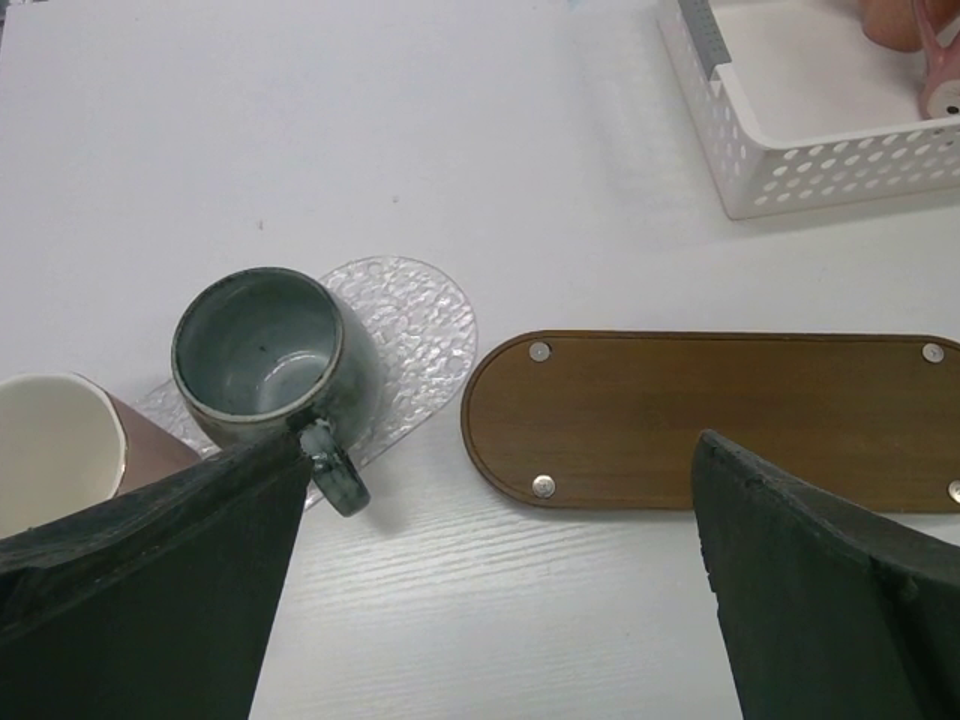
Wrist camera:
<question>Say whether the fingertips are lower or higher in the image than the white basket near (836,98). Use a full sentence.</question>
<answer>The fingertips are lower in the image.</answer>
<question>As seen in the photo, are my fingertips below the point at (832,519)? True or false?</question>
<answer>False.</answer>
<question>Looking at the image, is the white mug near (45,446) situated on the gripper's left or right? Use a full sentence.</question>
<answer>In this image, the white mug near (45,446) sits on the gripper's left.</answer>
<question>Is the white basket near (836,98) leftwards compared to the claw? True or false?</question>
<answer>False.</answer>
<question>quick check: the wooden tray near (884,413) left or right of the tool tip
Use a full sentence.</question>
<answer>Horizontally, the wooden tray near (884,413) is offset from the gripper to the right.</answer>
